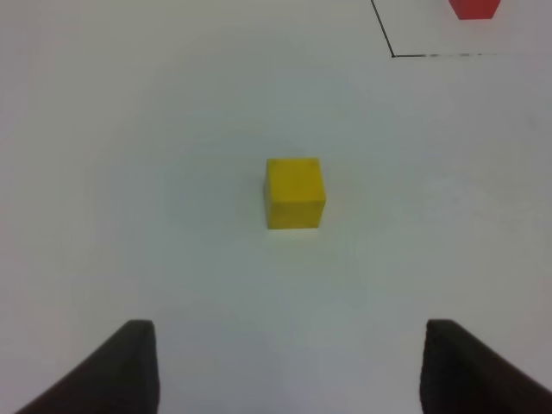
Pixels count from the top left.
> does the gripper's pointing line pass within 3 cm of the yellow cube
No
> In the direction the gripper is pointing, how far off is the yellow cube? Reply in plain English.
Looks like 25.2 cm.
